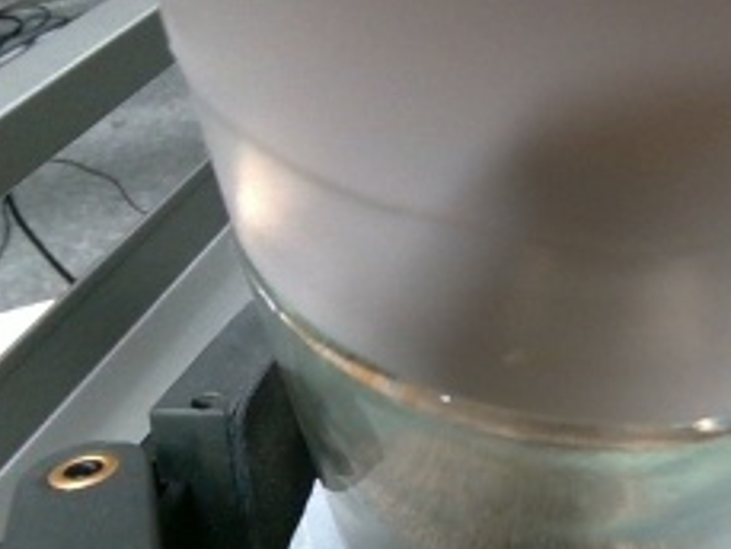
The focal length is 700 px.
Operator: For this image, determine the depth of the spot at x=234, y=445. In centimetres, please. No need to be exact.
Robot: 8 centimetres
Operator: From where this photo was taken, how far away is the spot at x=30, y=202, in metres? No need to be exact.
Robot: 1.55 metres
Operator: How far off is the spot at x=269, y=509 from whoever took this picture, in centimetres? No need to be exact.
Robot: 8 centimetres
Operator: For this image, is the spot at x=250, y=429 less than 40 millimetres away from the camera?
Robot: no
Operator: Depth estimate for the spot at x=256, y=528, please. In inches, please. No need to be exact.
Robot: 3 inches
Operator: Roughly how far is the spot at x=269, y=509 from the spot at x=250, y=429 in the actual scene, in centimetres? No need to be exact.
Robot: 1 centimetre
